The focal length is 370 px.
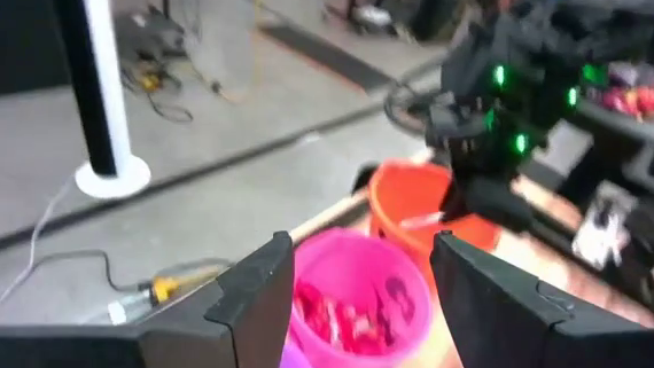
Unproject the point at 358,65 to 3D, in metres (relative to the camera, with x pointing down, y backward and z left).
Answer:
(-1.068, -3.351, -0.285)

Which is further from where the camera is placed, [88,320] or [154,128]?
[154,128]

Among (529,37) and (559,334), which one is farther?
(529,37)

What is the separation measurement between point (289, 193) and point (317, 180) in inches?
7.67

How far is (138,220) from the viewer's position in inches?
60.71

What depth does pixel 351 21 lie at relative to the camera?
4.181 m

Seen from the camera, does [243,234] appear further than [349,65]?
No

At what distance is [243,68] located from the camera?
2.849 metres

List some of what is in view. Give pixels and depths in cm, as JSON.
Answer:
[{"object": "pink bucket", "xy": [357, 289], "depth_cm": 44.7}]

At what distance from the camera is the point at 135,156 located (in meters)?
1.844

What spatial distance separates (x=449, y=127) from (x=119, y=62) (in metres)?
2.767

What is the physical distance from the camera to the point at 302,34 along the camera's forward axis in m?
3.649

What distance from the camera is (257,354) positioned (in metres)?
0.071

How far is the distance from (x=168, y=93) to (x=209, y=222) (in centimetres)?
116.0

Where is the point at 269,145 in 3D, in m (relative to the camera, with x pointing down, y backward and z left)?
(-0.225, -2.146, 0.333)

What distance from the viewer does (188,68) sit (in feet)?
8.757

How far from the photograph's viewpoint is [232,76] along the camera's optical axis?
271.1 centimetres

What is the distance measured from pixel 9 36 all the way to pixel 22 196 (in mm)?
979
